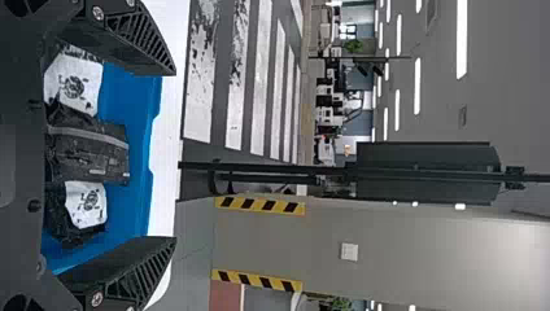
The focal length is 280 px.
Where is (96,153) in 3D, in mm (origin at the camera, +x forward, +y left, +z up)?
(318, 208, 1)

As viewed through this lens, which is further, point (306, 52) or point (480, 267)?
point (306, 52)

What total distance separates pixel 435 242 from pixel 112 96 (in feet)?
7.578

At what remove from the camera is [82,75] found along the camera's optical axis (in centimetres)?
31.5

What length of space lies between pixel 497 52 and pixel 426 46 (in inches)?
115.68

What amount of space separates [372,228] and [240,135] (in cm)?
164.9

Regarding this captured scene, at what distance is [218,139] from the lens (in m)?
2.539

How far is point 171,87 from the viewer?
573 mm

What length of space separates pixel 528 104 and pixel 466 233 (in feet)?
4.904

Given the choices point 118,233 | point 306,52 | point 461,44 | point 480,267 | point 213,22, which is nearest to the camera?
point 118,233

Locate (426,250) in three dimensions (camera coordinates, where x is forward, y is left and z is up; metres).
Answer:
(2.090, -1.096, -0.723)

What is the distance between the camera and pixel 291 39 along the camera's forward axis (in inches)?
216.13

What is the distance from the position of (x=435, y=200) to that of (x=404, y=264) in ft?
2.693

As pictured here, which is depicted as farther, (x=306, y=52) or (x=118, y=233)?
(x=306, y=52)

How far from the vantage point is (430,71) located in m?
5.490

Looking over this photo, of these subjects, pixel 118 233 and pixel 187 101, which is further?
pixel 187 101

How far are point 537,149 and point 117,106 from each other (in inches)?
125.66

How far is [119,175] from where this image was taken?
1.180 ft

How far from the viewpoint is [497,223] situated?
199.9cm

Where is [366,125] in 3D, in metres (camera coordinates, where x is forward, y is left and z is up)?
(11.412, -3.529, 1.185)

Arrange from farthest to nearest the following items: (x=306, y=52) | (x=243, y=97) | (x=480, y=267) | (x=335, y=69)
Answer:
(x=335, y=69)
(x=306, y=52)
(x=243, y=97)
(x=480, y=267)

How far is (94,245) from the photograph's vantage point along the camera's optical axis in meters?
0.343

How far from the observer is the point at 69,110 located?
30.0 cm
